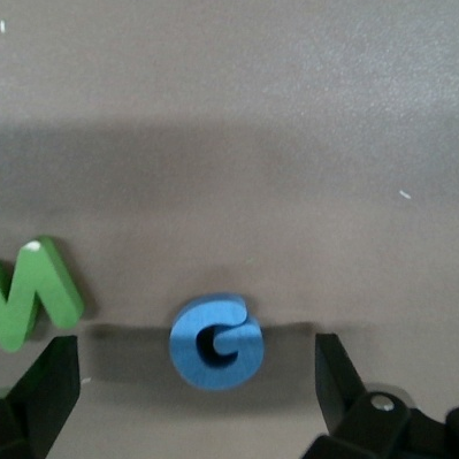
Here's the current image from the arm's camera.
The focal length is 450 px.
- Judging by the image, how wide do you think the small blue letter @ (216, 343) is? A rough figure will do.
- Approximately 3 centimetres
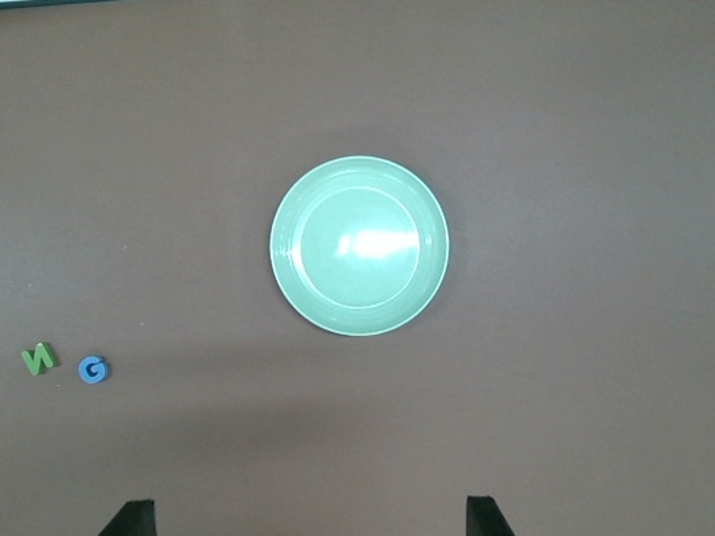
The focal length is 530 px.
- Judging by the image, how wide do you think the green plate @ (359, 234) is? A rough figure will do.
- Approximately 20 centimetres
